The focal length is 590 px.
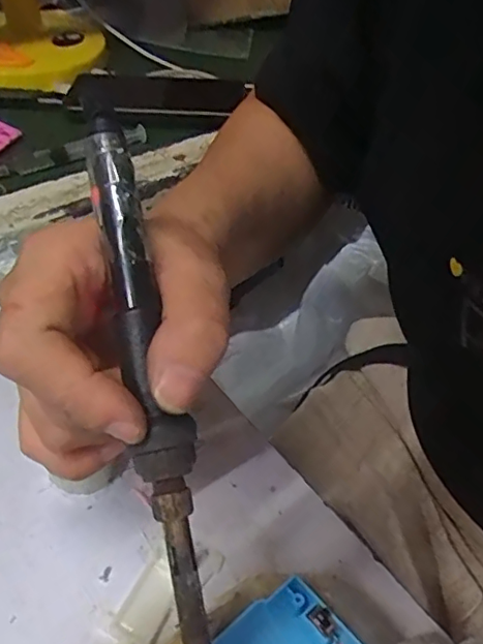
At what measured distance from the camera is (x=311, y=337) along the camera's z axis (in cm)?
76.4

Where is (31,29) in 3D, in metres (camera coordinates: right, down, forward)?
(-0.238, -0.332, 0.672)

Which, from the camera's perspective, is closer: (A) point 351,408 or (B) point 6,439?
(B) point 6,439

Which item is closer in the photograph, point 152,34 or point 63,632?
point 63,632

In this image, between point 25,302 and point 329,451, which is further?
point 329,451

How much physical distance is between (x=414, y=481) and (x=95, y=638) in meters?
0.201

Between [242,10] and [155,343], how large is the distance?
66.8cm

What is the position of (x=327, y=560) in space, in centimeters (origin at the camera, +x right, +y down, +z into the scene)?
(3.9, 10.9, 26.6)

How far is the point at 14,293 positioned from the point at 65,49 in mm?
560

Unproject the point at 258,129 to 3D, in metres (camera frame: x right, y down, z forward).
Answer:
(0.010, -0.121, 0.370)

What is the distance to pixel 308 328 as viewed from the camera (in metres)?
0.775

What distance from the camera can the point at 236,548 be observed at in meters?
0.267

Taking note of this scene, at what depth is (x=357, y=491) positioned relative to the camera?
1.155ft

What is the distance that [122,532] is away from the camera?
27.5 centimetres

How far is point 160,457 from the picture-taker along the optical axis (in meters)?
0.178

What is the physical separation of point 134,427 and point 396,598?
159 millimetres

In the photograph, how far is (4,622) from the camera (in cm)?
24.5

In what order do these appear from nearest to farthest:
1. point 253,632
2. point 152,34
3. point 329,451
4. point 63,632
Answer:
point 253,632, point 63,632, point 329,451, point 152,34

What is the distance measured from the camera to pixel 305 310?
79.9cm

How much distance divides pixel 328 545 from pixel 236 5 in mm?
662

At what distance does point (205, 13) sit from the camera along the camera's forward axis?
0.718m

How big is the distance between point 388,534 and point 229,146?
0.816ft

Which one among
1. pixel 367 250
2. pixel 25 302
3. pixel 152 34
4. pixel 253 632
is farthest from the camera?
pixel 152 34
